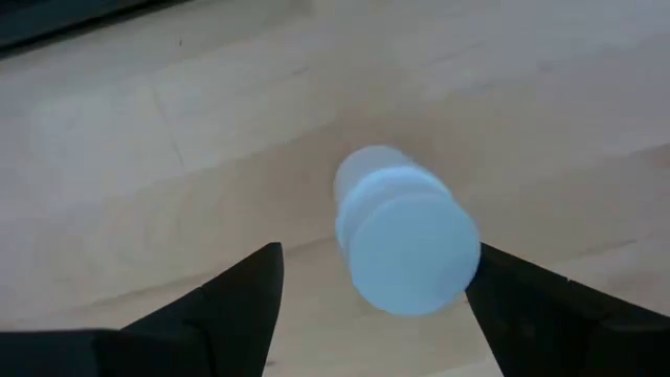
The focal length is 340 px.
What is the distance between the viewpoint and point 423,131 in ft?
0.480

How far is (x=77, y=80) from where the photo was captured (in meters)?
0.135

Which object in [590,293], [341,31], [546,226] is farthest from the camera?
[546,226]

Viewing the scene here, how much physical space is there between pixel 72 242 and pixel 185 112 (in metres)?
0.081

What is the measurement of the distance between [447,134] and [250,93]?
3.36 inches

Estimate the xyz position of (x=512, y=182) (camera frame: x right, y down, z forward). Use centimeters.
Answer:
(8.0, -0.4, 15.5)

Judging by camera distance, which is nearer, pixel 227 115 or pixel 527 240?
pixel 227 115

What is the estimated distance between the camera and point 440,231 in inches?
3.22

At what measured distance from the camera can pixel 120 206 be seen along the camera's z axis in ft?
0.490

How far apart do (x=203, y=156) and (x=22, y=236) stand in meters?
0.091

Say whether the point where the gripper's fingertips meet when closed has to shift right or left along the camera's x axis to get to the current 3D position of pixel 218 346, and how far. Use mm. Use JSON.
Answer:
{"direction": "left", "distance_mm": 32}

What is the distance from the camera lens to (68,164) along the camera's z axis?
14.3cm

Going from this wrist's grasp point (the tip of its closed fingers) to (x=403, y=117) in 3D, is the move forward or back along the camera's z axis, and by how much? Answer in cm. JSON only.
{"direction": "forward", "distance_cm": 3.5}

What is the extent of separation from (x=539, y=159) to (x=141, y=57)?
0.174m

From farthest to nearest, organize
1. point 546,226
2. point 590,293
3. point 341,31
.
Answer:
point 546,226, point 341,31, point 590,293

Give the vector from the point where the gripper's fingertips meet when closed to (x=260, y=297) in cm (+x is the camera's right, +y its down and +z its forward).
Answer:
(-2.9, 0.7, -2.6)

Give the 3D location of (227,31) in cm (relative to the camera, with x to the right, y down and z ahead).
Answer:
(-4.3, -6.3, 13.2)

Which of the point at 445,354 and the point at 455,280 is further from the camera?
the point at 445,354

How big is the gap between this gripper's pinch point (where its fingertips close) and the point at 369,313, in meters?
0.074

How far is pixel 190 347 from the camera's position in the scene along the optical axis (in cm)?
5.3

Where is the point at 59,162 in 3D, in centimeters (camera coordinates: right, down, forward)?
(-11.9, -1.2, 14.3)

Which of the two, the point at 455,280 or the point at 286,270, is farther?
the point at 286,270

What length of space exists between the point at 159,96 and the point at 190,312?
107 mm

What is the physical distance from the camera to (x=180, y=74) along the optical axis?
0.136 metres

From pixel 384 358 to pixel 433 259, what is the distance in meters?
0.118

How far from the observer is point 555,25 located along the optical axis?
0.136m

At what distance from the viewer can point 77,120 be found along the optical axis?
0.455ft
